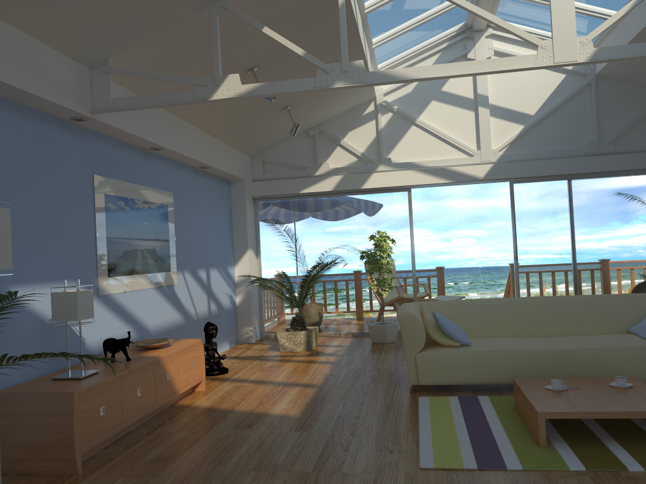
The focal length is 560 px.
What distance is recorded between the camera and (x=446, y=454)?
3060mm

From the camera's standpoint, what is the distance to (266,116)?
6.53 meters

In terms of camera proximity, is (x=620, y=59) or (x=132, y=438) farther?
(x=132, y=438)

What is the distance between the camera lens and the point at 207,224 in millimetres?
6647

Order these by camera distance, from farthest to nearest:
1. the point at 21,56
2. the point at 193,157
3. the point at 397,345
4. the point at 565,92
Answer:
the point at 565,92
the point at 397,345
the point at 193,157
the point at 21,56

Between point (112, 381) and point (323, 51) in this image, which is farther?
point (323, 51)

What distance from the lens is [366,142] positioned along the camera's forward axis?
7.67 m

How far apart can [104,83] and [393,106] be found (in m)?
4.44

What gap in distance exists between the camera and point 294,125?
6.49 meters

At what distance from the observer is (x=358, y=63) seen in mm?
3668

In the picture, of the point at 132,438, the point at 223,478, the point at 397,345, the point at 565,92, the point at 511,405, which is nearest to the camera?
the point at 223,478

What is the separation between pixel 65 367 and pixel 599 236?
6308 mm

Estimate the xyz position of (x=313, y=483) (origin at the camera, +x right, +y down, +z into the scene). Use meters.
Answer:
(-0.05, 1.21, 2.79)

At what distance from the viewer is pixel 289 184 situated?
25.4ft

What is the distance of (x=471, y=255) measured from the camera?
13807 millimetres

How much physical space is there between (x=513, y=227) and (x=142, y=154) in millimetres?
4713

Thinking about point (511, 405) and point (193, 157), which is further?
point (193, 157)

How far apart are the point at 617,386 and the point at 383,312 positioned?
366 centimetres

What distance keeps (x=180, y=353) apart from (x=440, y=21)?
5043 millimetres

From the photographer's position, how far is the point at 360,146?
7684 mm

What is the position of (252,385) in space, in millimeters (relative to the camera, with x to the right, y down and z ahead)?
(-636, 1286, 5014)

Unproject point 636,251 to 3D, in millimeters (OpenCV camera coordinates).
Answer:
(3960, 123, 7058)

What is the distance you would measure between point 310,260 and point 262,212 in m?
0.98
